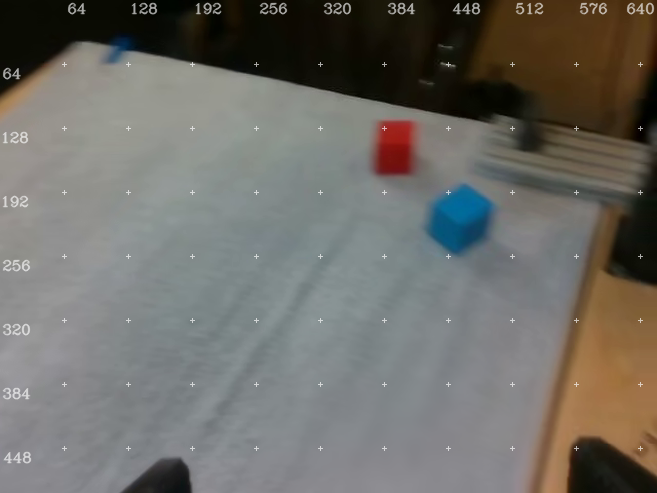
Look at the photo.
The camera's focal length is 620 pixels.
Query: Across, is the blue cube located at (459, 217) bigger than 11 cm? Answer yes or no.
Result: no
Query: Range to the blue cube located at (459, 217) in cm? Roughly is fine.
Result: 47 cm
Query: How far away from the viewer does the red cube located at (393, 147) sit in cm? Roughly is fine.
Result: 53 cm
